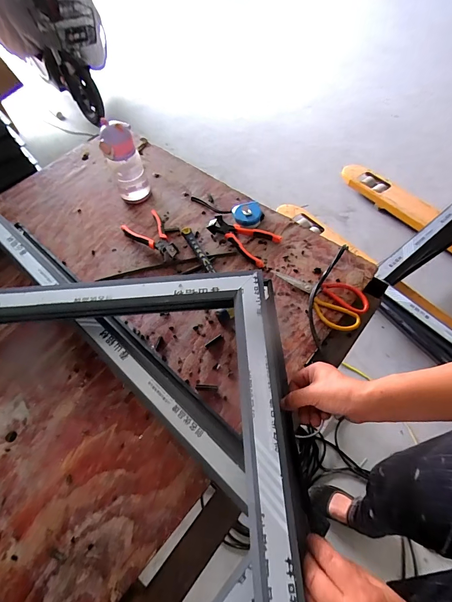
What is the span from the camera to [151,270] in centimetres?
70.2

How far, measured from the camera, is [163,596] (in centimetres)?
43.5

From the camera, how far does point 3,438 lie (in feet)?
1.788

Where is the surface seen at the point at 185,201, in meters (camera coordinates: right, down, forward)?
(-0.105, -0.257, 0.817)

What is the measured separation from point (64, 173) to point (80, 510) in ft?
2.714

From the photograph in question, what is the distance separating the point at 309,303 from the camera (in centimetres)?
64.1

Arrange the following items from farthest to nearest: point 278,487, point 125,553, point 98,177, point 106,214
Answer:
point 98,177
point 106,214
point 125,553
point 278,487

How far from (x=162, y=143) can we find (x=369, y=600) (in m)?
2.437

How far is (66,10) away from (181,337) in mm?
2267

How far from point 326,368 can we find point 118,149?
0.618 m

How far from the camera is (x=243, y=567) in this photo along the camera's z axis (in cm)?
38.2

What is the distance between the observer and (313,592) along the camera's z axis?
12.26 inches

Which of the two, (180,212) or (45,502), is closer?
(45,502)

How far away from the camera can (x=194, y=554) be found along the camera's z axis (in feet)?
1.506

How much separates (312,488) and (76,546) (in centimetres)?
86.1

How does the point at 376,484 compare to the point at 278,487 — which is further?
the point at 376,484

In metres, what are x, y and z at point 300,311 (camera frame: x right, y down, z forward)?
(0.149, 0.022, 0.632)

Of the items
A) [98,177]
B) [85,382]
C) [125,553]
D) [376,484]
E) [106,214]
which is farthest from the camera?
[98,177]

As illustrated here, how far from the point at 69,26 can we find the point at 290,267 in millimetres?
2062

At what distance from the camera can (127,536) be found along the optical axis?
1.530 ft

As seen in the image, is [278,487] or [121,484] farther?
[121,484]

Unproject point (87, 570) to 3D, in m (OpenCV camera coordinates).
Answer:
(-0.196, 0.381, 0.447)

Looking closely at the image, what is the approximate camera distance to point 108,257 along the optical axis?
734 mm
